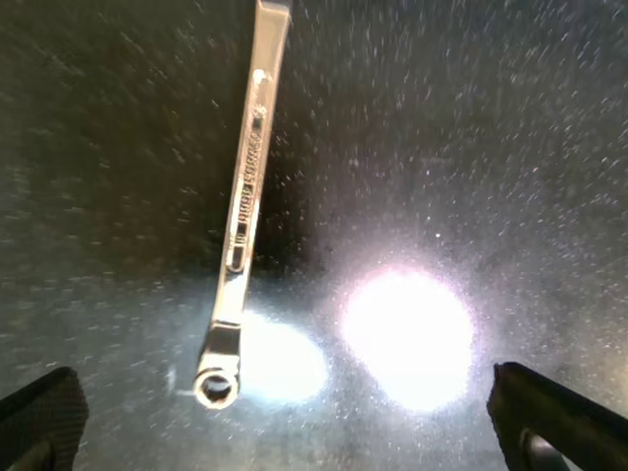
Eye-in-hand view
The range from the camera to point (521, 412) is 8.7cm.
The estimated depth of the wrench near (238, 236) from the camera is 18.4cm.
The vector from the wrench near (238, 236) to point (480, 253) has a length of 11.0cm.
